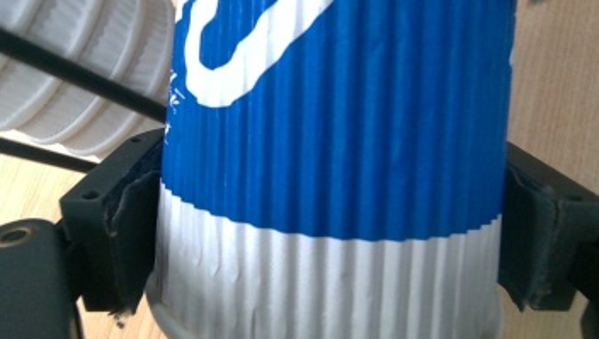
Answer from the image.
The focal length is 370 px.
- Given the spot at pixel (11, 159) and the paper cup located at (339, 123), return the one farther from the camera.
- the spot at pixel (11, 159)
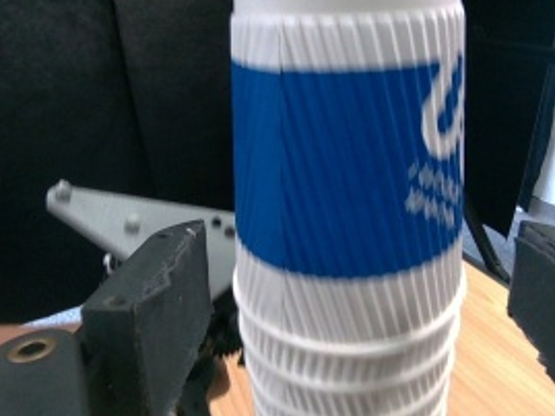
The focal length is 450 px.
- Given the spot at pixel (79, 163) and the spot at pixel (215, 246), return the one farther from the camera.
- the spot at pixel (79, 163)
